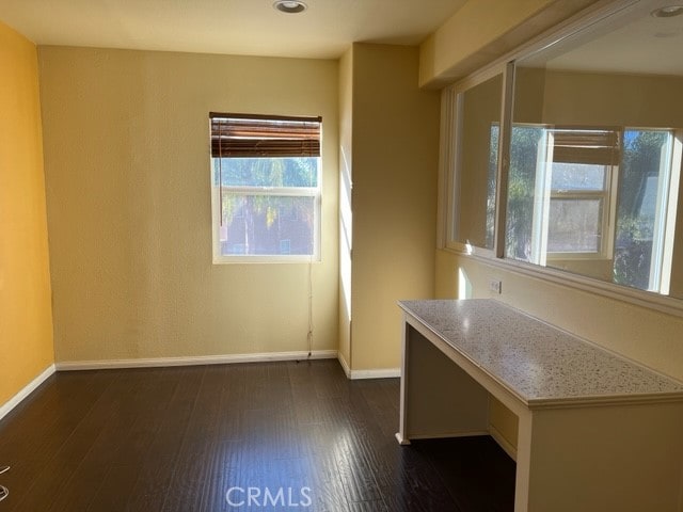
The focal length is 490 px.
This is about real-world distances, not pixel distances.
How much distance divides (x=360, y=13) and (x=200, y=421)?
106 inches

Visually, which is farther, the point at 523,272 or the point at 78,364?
the point at 78,364

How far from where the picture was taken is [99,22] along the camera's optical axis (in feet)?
10.5

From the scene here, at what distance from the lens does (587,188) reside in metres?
2.36

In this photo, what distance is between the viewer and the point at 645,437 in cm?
152

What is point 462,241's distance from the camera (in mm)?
3494

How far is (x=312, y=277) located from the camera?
4191 mm

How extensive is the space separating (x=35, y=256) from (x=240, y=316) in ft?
5.17

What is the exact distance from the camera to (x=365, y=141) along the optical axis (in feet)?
11.9

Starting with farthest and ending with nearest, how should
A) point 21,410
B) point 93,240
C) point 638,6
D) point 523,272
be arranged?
point 93,240 → point 21,410 → point 523,272 → point 638,6

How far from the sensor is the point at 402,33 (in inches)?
131

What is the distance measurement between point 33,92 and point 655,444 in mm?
4224

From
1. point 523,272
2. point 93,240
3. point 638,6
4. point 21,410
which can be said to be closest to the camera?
point 638,6

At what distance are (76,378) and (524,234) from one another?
341 centimetres

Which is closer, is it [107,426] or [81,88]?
[107,426]

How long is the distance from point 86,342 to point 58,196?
117cm

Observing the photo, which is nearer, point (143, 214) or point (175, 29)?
point (175, 29)

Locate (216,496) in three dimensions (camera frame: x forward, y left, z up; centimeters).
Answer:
(231, 59, -113)

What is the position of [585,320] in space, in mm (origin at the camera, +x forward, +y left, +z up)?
(2102, -1042, -276)

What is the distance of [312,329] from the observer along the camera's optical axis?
13.9 ft

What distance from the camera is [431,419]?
288 cm

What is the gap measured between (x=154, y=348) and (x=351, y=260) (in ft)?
5.92

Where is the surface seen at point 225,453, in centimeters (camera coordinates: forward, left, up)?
(268, 63, -108)
